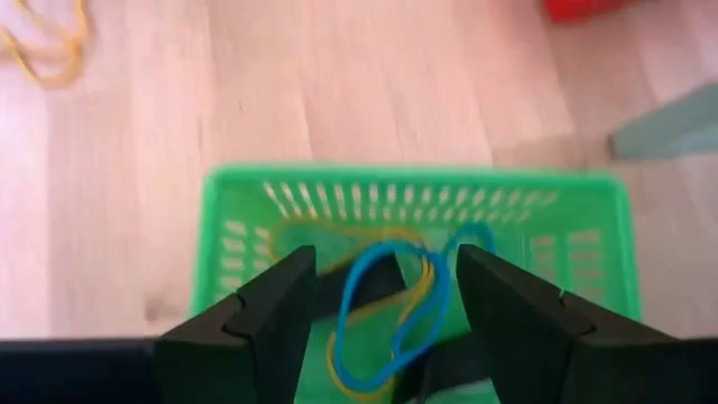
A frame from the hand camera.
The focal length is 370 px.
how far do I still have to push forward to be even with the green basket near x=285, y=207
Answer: 0.058 m
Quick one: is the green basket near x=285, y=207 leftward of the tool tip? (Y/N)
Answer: Y
